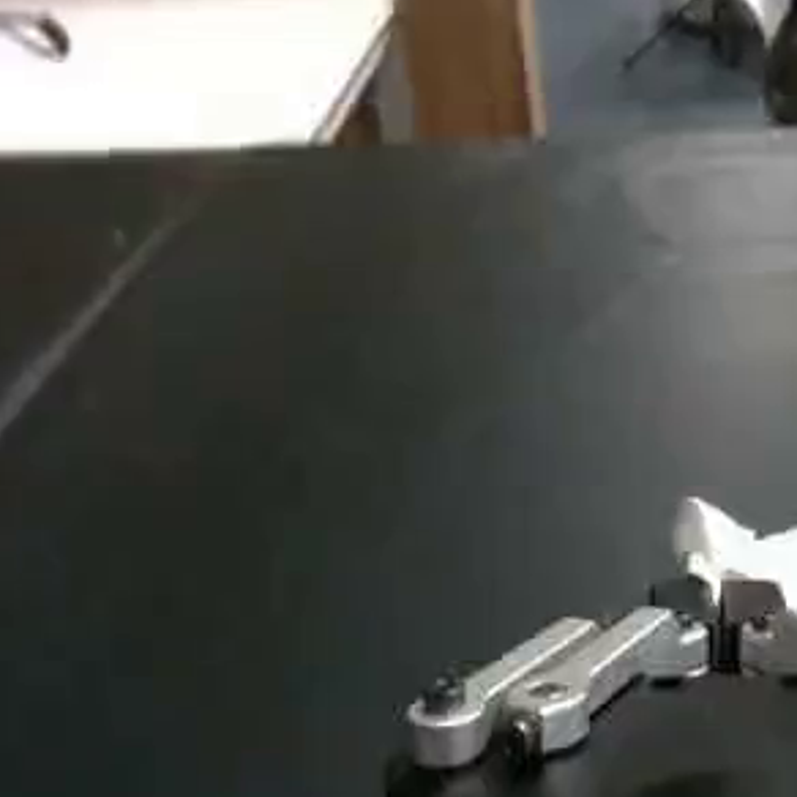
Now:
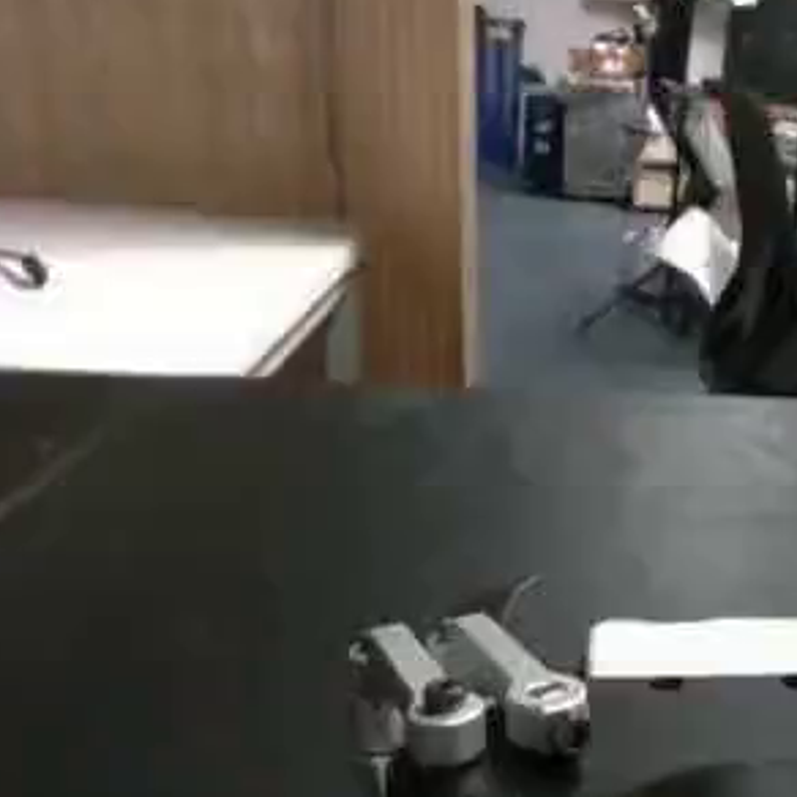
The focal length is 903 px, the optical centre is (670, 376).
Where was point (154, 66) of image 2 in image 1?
out of view
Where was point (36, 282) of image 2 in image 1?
[59, 49]
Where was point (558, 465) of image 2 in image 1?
[683, 218]
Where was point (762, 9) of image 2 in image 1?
out of view
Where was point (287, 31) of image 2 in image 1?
out of view
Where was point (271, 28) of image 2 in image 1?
out of view
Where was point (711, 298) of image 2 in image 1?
[766, 22]
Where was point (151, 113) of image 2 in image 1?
out of view
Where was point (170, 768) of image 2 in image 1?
[342, 591]
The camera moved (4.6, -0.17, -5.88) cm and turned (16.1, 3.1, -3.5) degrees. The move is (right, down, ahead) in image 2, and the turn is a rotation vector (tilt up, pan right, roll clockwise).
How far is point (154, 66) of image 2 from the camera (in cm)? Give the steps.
Match in image 1: out of view, so can't triangulate
Estimated depth ≈ 117.9 cm
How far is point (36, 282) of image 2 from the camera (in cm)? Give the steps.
Match in image 1: (59, 49)
Lens distortion: small
Corrected for the turn = (59, 49) rotated by (-16.1, -3.1, 3.5) degrees = (41, 273)
Shift in y = 273 − 282 = -9 px, too small to triangulate
Estimated depth ≈ 75.7 cm
